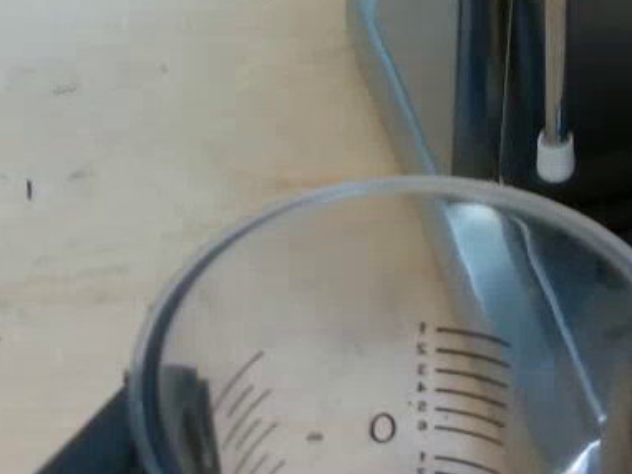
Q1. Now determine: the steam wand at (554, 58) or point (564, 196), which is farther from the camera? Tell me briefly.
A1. Point (564, 196), by depth.

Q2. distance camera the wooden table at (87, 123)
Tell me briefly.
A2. The wooden table at (87, 123) sits about 50.0 centimetres away.

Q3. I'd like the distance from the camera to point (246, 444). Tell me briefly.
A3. It's about 12.7 centimetres away.

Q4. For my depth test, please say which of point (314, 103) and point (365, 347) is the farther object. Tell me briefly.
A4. Point (314, 103) is further away.

